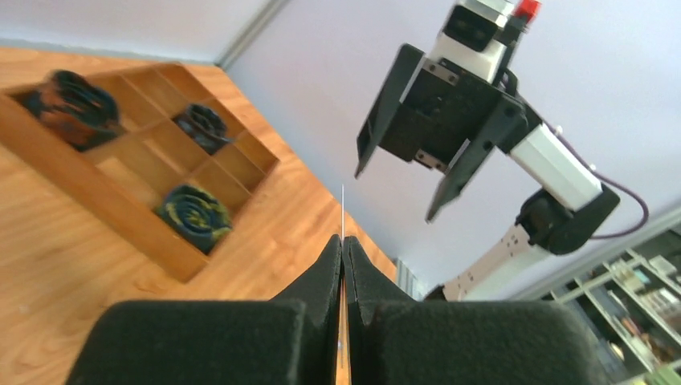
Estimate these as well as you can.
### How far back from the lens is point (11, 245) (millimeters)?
300

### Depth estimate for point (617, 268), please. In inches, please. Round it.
172

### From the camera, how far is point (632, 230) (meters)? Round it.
0.86

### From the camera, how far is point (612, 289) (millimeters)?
4302

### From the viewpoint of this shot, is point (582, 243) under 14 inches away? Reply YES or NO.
NO

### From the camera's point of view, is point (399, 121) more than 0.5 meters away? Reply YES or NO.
NO

